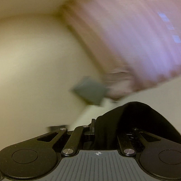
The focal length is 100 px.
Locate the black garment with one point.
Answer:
(133,118)

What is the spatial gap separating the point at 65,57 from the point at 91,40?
517mm

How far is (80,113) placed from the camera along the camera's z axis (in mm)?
1269

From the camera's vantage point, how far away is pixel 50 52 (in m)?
1.34

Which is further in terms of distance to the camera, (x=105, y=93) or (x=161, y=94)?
(x=105, y=93)

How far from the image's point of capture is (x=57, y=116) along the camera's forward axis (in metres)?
1.07

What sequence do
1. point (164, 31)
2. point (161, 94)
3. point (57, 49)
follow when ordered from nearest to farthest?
point (161, 94) → point (164, 31) → point (57, 49)

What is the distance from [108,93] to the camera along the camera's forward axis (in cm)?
144.7

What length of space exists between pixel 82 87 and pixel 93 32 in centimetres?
91.5

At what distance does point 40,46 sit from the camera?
1.26m

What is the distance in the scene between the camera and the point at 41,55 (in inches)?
48.60

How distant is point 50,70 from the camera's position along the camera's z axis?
4.088ft

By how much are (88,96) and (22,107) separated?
0.80 meters

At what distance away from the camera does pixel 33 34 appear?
122.8 cm

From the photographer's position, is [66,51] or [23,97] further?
[66,51]

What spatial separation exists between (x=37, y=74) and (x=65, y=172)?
1236 millimetres

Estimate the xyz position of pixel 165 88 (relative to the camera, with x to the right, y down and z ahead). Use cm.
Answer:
(64.9, -3.2, 75.8)

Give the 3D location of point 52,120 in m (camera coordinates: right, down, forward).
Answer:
(-0.392, 0.299, 1.014)
